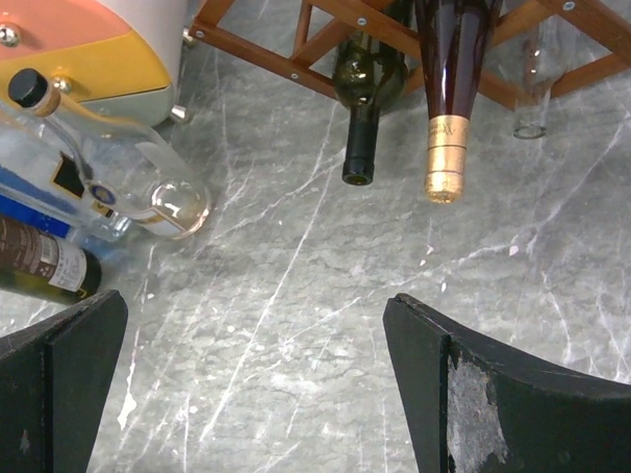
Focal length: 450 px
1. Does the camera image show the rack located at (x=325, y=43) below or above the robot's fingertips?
Above.
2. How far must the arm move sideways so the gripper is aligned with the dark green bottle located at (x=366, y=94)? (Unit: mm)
95 mm right.
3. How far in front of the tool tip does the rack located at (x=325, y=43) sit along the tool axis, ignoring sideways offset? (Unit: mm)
343 mm.
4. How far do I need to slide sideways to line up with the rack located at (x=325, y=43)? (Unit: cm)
5.5 cm right.
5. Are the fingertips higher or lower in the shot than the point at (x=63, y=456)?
Higher.
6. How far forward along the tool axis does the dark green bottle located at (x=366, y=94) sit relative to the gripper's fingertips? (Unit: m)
0.309 m.
